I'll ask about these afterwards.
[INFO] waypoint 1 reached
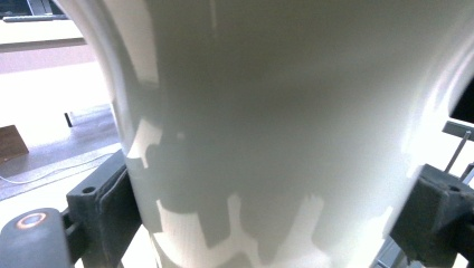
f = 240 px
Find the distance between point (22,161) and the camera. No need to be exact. 150 centimetres
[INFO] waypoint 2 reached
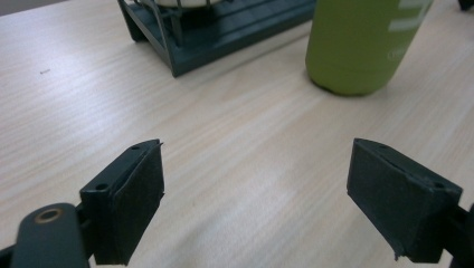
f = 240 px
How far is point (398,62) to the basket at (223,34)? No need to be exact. 15 centimetres
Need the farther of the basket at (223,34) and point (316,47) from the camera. the basket at (223,34)
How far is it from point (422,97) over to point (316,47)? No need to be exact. 10 centimetres
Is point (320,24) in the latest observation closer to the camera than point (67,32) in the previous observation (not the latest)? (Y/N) Y
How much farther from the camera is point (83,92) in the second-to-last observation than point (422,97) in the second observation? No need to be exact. 111 centimetres
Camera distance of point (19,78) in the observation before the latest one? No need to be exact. 113 centimetres
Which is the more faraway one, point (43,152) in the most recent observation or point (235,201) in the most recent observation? point (43,152) in the most recent observation
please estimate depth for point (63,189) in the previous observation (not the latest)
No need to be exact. 28 centimetres
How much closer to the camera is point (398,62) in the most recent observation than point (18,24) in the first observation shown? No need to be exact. 102 centimetres
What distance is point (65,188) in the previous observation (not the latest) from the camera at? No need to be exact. 28 centimetres
